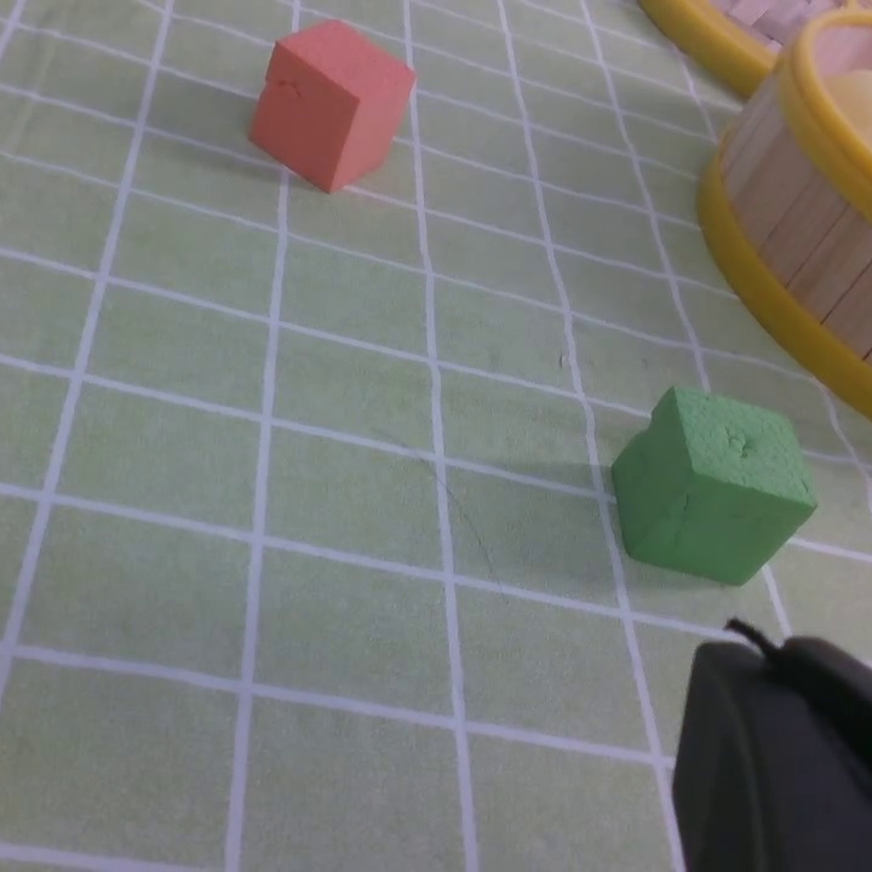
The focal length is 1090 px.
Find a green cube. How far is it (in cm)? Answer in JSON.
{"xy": [710, 476], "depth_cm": 26.4}
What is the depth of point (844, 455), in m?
0.347
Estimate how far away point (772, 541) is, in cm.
27.8
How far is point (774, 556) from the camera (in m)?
0.304
